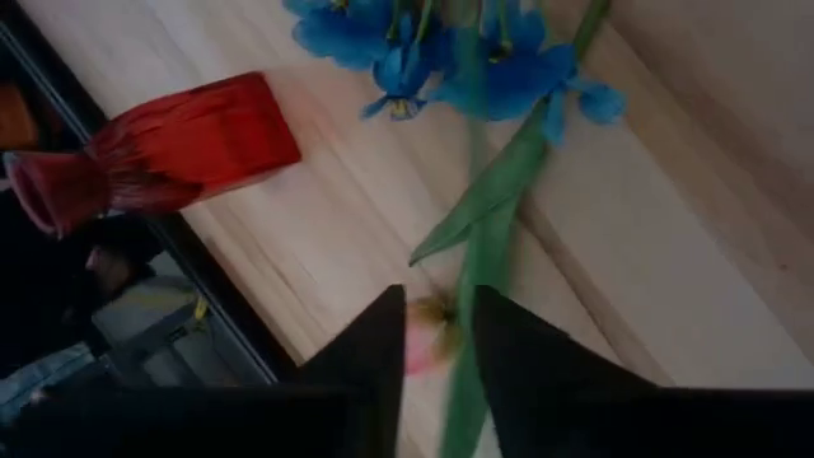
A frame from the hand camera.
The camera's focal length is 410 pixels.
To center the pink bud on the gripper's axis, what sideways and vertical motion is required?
left by 0.3 cm and down by 8.3 cm
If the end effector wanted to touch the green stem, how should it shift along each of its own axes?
right by 2.0 cm, down by 11.8 cm and forward by 9.8 cm
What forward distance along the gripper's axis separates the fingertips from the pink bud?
10.1 cm
